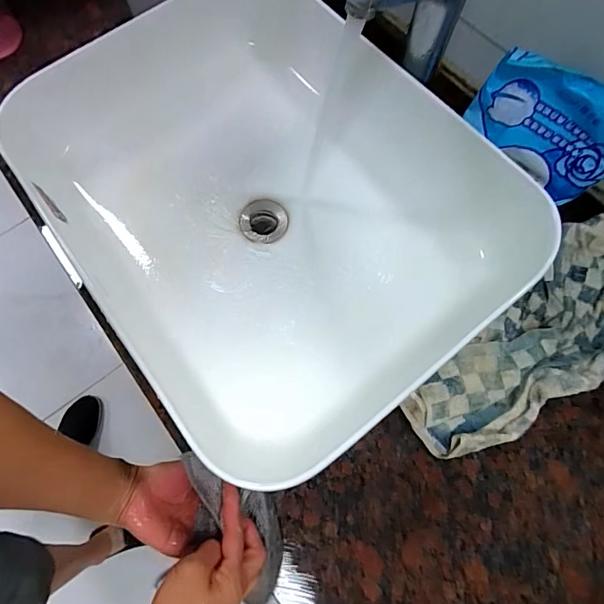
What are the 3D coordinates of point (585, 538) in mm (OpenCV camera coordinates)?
(278, 234, 432)

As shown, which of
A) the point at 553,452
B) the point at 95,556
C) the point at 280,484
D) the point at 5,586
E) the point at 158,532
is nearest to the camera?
the point at 280,484

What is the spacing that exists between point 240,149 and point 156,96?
0.128 meters

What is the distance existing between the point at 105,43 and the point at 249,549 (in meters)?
0.574

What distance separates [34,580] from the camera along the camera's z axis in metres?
0.573

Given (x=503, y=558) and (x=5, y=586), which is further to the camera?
(x=5, y=586)

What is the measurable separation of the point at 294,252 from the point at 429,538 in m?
0.333

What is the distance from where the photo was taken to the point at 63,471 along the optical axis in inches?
13.21

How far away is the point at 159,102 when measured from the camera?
516mm

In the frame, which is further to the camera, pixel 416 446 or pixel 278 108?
pixel 278 108

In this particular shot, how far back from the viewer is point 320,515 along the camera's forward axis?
1.408 feet

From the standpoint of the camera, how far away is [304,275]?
483 mm

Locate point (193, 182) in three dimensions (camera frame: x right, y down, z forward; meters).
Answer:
(-0.143, -0.156, 0.517)

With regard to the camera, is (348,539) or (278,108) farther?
(278,108)

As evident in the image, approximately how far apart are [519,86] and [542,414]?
0.346 meters

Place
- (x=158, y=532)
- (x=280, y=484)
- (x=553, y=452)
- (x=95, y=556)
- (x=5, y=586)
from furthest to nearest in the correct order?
(x=95, y=556) > (x=5, y=586) > (x=553, y=452) > (x=158, y=532) > (x=280, y=484)

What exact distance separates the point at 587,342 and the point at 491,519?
221 millimetres

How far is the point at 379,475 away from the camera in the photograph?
0.443 meters

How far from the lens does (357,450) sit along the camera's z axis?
1.461 feet

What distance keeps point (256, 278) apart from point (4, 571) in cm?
53.0

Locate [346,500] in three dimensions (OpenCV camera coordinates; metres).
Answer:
(0.044, 0.206, 0.436)

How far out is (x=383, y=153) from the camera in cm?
47.8

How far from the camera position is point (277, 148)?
0.519 meters
